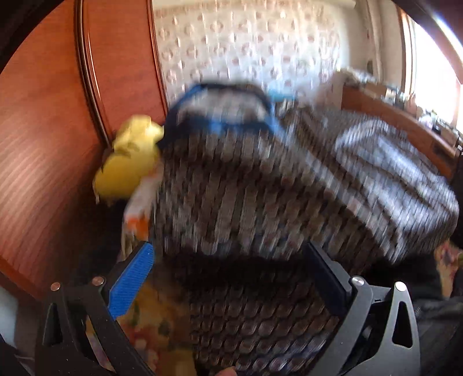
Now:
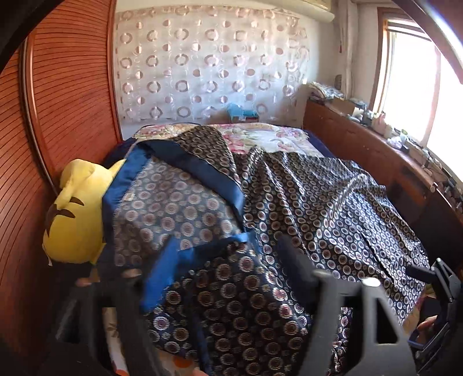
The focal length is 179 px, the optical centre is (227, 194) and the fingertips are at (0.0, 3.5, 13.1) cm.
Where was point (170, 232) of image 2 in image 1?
[219, 114]
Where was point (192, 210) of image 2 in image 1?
[236, 105]
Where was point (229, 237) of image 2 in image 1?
[262, 123]
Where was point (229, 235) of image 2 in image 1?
[262, 121]
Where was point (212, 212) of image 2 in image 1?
[251, 107]
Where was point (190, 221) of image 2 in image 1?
[234, 111]
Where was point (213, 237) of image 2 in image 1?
[250, 121]
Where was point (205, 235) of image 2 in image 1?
[244, 120]
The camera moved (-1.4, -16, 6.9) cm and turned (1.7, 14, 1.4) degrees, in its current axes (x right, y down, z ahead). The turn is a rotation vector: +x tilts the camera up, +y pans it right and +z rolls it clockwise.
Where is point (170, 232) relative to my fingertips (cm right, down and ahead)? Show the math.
In image 1: (219, 114)
Lens distortion: too large to triangulate
Depth ≈ 18.7 cm
Right of the camera ≈ -6.3 cm
Down from the camera ≈ 4.3 cm
From the fingertips = (right, down, depth) - fingertips = (-6.3, 4.3, 18.7) - (0.0, 3.5, 13.1) = (-6.3, 0.8, 5.6) cm
Would closing now pinch that exact spot? no
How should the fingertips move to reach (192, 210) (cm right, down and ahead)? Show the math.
In image 1: (236, 105)
Lens distortion: too large to triangulate
Depth ≈ 20.5 cm
Right of the camera = (x - centre x) × depth / focal length = (192 - 227) × 20.5 / 179 = -4.0 cm
Down from the camera = (y - centre y) × depth / focal length = (210 - 194) × 20.5 / 179 = 1.8 cm
From the fingertips = (right, down, depth) - fingertips = (-4.0, 1.8, 20.5) - (0.0, 3.5, 13.1) = (-4.0, -1.7, 7.4) cm
Would closing now pinch that exact spot? no
